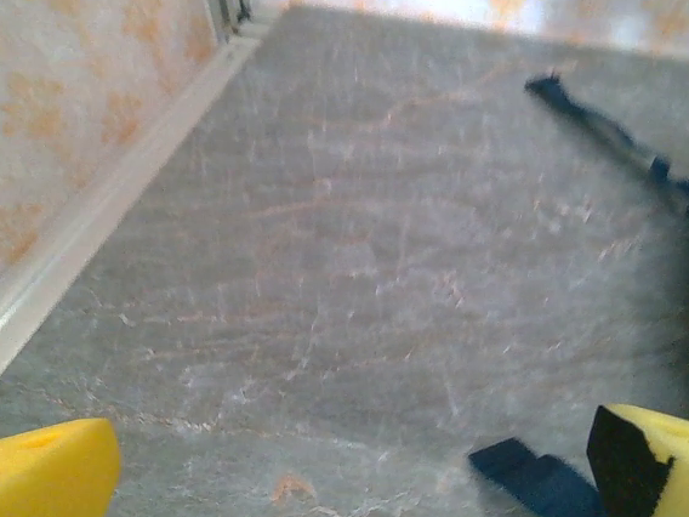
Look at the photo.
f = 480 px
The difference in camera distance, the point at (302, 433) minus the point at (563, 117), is -14 cm.
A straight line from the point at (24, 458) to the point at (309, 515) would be 17 cm long.
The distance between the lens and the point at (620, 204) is 32 cm.
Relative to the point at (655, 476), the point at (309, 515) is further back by 14 cm.
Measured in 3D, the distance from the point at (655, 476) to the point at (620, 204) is 29 cm.
